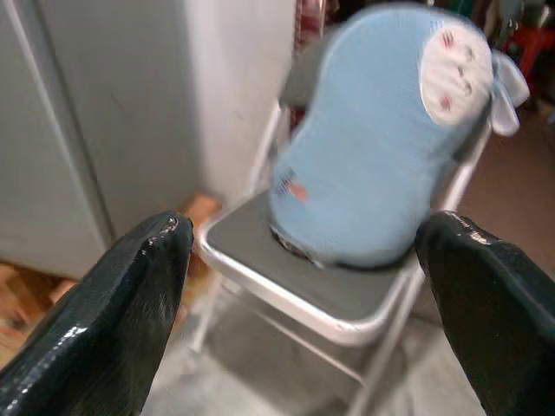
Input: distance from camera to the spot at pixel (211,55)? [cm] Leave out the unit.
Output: 92.5
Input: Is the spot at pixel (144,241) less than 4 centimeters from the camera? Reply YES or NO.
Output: NO.
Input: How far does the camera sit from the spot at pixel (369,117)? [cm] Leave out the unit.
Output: 59.2
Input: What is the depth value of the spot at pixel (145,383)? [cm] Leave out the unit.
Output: 7.4
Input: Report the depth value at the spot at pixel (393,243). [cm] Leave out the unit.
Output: 60.7
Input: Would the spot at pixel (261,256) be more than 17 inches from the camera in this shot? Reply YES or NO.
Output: YES.
